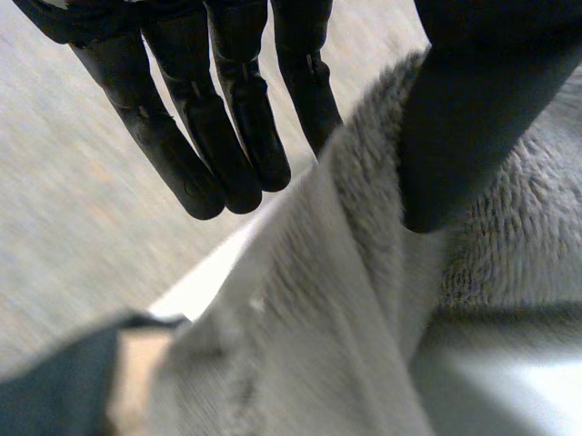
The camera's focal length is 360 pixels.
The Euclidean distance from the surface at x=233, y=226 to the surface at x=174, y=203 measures 0.097 metres.
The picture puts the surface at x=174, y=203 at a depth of 0.525 metres.
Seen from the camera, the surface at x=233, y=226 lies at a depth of 0.566 metres.
